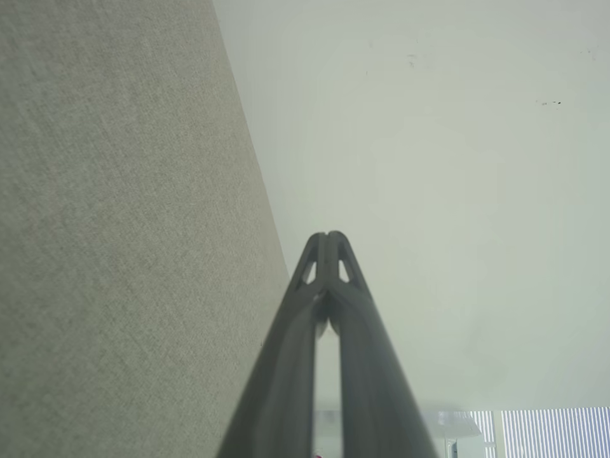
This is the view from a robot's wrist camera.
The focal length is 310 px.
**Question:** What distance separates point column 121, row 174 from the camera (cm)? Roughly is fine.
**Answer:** Approximately 19 cm.

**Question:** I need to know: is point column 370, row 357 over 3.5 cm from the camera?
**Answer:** Yes.

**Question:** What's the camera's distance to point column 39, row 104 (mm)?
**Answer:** Approximately 147 mm.

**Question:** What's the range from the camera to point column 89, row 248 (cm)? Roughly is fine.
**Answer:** Approximately 17 cm.

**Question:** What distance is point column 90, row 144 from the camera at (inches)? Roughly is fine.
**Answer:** Approximately 7 in.

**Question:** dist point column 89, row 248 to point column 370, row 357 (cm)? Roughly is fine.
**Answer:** Approximately 16 cm.

